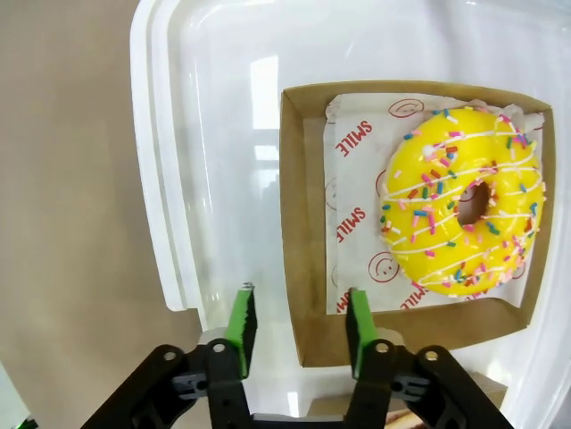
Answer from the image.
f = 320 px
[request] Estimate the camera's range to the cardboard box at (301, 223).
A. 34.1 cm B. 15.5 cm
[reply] B
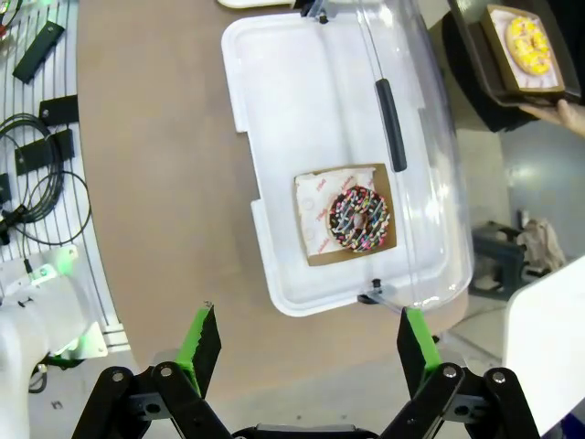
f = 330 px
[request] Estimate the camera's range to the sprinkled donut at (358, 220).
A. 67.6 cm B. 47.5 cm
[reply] B
